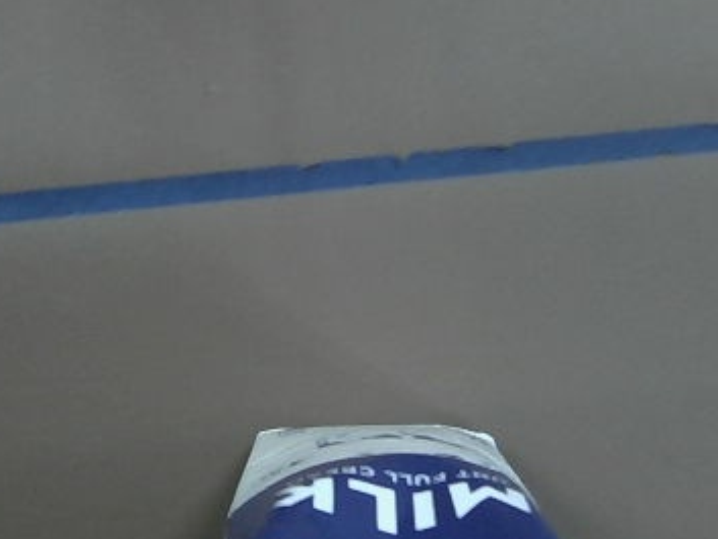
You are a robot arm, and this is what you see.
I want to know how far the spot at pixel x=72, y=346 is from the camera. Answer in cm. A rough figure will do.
About 31 cm
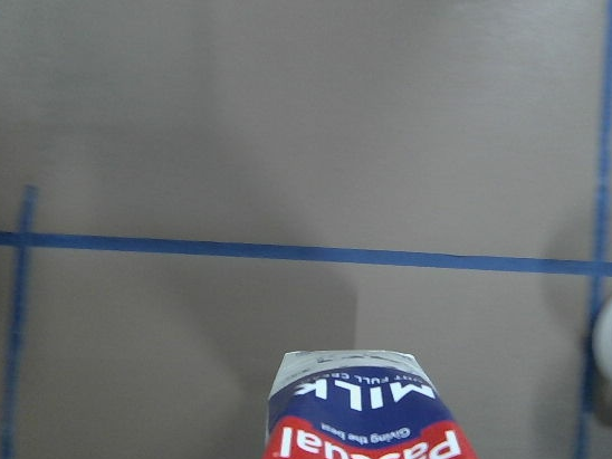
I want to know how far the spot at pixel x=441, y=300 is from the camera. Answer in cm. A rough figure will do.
About 36 cm
